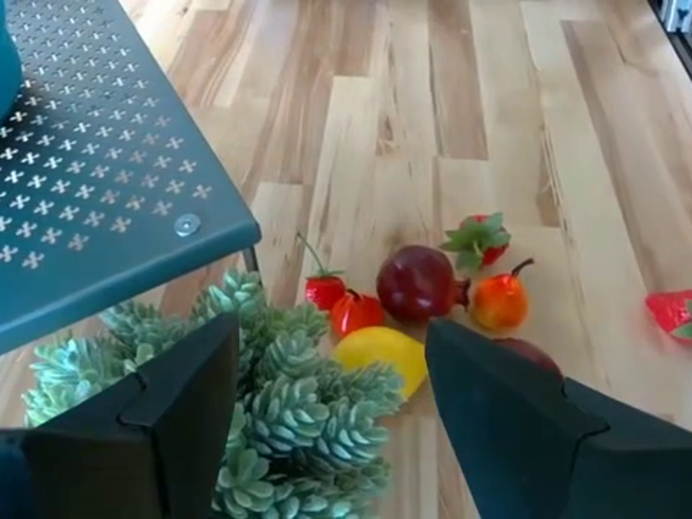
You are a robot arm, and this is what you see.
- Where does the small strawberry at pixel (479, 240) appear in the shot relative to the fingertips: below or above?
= above
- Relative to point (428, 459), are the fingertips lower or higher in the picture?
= higher
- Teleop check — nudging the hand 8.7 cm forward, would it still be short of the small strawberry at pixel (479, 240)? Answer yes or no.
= yes
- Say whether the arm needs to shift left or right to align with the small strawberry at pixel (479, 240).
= right
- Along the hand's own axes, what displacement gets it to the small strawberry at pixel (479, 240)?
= right: 11.3 cm; down: 3.4 cm; forward: 19.8 cm
